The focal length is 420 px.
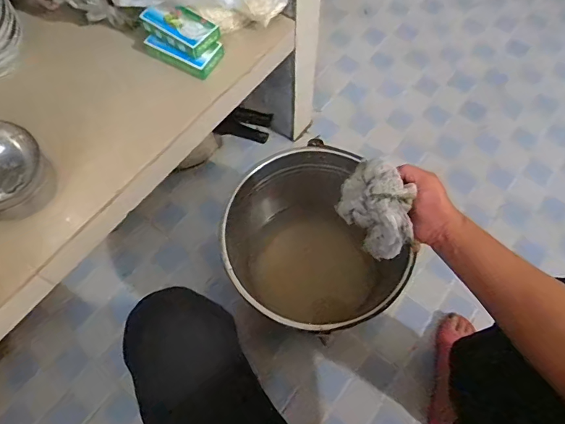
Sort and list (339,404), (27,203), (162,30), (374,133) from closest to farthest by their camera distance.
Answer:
(27,203)
(162,30)
(339,404)
(374,133)

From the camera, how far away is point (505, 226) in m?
1.079

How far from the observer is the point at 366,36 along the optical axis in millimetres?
1318

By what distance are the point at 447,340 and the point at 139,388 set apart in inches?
25.63

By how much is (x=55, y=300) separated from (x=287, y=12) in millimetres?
767

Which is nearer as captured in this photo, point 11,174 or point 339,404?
point 11,174

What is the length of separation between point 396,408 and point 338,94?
811mm

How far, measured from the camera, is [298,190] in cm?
80.9

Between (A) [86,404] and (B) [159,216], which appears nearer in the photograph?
(A) [86,404]

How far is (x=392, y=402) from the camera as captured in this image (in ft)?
2.811

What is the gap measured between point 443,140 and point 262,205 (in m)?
0.627

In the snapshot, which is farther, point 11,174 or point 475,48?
point 475,48

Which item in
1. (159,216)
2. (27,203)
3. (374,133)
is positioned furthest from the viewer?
(374,133)

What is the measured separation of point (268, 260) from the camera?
82.4 centimetres

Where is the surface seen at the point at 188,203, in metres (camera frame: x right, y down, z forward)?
(-0.240, -0.021, 1.078)

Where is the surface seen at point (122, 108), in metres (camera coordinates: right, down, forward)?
(-0.273, -0.176, 0.723)

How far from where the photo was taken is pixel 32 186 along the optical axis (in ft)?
1.868

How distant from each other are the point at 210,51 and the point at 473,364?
2.435 feet

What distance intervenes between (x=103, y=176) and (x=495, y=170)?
991 mm

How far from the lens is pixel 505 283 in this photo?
0.471m

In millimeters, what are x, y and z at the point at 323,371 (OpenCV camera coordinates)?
(87, 335, 882)

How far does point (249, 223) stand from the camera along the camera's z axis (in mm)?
803

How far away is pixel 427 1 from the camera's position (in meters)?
1.314
